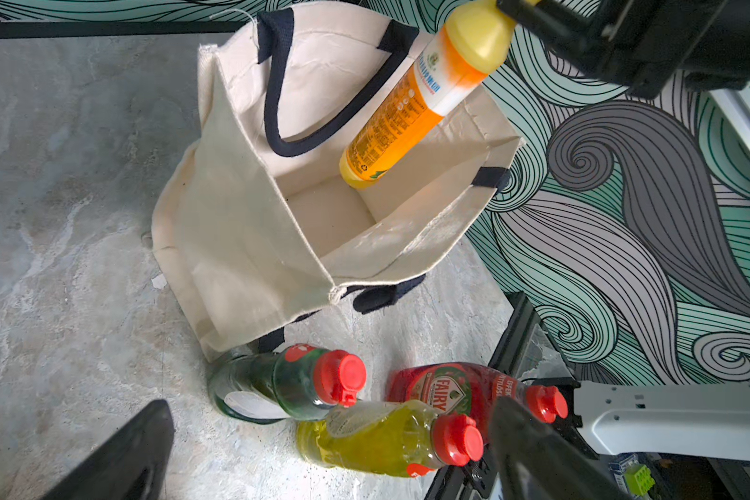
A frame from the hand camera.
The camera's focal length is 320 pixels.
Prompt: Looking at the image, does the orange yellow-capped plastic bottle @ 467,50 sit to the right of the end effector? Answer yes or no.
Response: Yes

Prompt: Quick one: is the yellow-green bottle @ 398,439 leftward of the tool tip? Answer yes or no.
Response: No

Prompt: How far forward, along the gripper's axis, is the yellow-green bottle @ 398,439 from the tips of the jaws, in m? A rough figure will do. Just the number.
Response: 0.09

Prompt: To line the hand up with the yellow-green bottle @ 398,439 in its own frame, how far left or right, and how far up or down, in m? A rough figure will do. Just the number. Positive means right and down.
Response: (0.05, 0.17)

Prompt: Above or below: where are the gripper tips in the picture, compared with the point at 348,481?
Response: Above

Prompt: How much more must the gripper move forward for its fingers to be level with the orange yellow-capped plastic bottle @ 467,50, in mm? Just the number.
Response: 206

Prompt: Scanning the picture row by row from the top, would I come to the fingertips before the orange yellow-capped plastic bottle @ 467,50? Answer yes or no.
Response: No

